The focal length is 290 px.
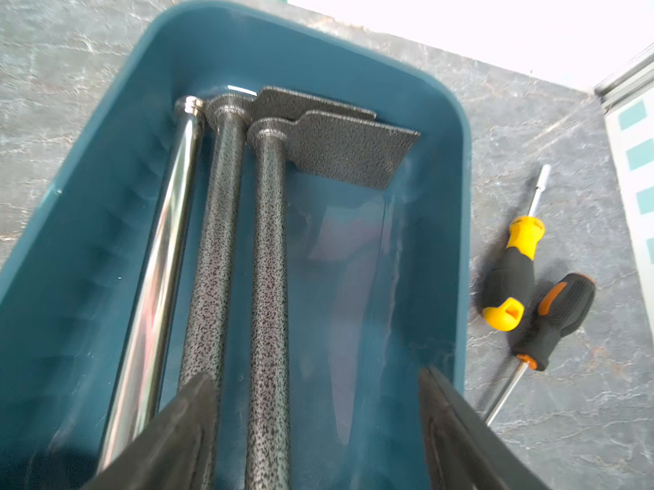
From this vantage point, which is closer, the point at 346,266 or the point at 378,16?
the point at 346,266

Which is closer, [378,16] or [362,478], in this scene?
[362,478]

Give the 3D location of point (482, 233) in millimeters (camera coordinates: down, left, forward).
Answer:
(-12, -154, 294)

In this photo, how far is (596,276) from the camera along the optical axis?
0.314m

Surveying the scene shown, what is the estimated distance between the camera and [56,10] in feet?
0.855

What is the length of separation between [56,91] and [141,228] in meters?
0.152

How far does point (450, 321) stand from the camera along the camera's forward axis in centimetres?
18.7

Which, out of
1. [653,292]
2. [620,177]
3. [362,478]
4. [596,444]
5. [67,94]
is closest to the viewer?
[362,478]

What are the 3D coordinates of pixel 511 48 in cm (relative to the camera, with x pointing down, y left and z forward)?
(-25.0, -25.0, 39.6)

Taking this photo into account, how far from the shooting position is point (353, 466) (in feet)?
0.699

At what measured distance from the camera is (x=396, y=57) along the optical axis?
337mm

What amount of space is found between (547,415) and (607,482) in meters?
0.067

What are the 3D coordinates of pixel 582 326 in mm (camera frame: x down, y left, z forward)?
(73, -247, 294)

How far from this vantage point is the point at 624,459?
268mm

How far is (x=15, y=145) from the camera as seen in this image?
0.727 ft

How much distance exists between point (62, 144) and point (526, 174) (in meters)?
0.455

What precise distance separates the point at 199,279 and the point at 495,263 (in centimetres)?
25.4

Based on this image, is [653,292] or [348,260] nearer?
[348,260]

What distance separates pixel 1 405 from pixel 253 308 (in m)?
0.135

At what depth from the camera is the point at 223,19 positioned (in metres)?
0.216

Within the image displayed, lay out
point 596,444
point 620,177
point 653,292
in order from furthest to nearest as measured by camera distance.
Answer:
1. point 620,177
2. point 653,292
3. point 596,444

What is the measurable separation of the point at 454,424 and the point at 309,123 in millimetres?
198

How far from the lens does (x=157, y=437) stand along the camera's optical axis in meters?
0.067
